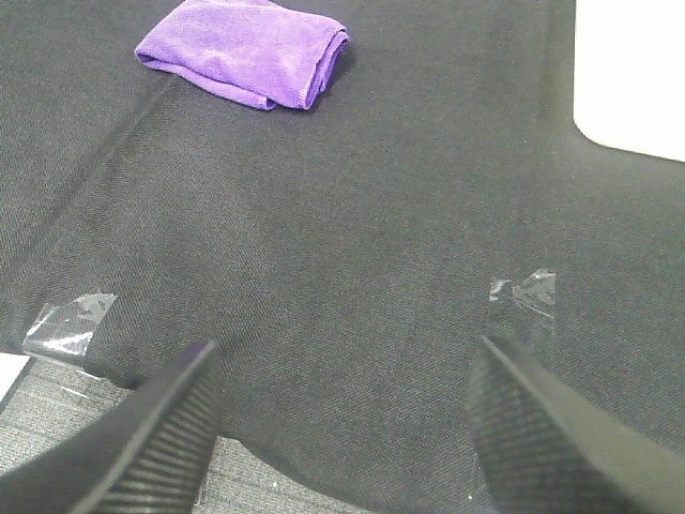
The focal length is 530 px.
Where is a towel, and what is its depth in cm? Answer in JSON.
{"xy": [248, 50], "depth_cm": 50.0}
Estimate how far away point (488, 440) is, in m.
0.11
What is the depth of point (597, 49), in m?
0.53
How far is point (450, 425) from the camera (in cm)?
32.8
